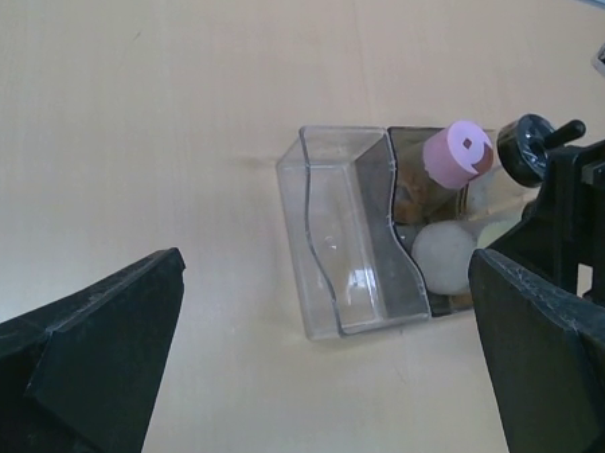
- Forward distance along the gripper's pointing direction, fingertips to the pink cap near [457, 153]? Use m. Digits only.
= 0.202
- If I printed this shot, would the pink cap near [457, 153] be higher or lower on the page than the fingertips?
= higher
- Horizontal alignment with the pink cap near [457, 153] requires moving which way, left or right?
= right
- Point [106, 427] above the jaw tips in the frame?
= no
